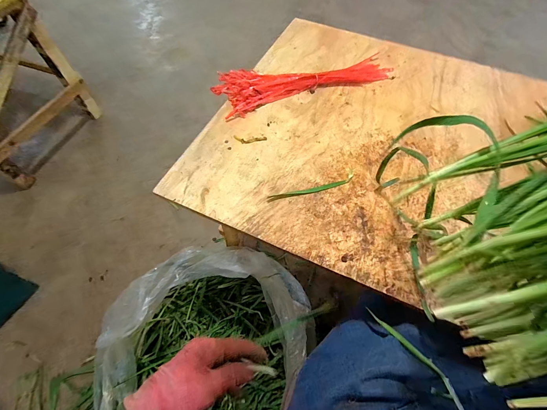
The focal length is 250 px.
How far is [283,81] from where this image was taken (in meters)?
0.518

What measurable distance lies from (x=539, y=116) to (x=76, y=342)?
49.64 inches

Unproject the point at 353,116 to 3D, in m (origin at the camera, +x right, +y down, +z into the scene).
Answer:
(0.155, -0.173, 0.495)

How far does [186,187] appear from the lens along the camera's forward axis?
1.317 feet

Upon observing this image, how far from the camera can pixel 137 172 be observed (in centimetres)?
99.9

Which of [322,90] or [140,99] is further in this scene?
[140,99]

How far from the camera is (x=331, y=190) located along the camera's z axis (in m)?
0.411

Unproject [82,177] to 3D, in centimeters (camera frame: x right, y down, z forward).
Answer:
(-76.5, -11.1, 102.1)

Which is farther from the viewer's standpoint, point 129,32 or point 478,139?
point 129,32

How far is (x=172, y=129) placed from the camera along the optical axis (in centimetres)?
116.4

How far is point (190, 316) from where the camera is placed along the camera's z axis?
26.50 inches

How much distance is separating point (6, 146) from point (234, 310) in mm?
962

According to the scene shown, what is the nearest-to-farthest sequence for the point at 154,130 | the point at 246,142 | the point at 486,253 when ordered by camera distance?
the point at 486,253
the point at 246,142
the point at 154,130

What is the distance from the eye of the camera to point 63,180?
1.006 metres

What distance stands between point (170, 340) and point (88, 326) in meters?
0.317

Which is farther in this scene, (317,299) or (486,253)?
(317,299)

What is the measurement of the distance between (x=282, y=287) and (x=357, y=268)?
19.9 centimetres

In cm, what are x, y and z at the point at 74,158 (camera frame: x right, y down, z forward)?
(-83.4, -19.5, 106.7)

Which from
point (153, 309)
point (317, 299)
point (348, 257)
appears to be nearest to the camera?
point (348, 257)

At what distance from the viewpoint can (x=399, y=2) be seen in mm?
2022

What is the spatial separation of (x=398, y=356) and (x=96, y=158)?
124.4 cm

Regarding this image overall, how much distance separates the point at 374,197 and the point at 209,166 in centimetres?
27.5

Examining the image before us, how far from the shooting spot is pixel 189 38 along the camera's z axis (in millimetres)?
1553
